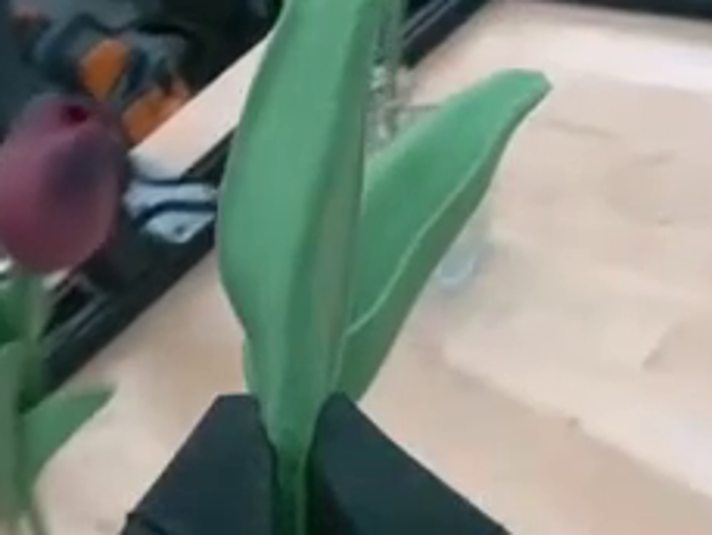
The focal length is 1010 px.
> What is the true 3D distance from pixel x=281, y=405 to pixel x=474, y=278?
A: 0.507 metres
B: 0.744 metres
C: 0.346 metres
A
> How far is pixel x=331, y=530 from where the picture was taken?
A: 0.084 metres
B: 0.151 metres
A
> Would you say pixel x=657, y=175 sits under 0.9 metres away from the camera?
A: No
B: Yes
B
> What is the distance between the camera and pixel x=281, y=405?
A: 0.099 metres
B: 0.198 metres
A
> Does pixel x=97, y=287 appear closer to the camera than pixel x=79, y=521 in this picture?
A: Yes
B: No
B
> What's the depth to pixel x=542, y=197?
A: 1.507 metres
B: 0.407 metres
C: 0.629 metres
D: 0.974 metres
C
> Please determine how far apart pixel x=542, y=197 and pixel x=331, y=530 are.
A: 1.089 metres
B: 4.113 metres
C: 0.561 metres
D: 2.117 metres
C
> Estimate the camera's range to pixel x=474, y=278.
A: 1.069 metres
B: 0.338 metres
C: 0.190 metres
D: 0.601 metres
D
